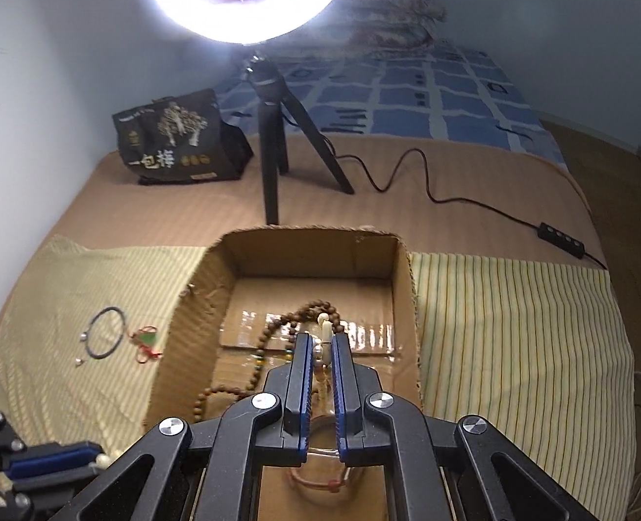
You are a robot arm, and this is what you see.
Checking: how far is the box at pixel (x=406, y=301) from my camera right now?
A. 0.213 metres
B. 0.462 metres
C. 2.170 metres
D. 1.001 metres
A
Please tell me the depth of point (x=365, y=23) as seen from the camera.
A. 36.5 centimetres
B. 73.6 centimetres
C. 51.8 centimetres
B
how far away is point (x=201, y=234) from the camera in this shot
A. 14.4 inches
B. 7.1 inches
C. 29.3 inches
A
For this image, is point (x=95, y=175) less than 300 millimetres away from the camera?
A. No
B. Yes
A
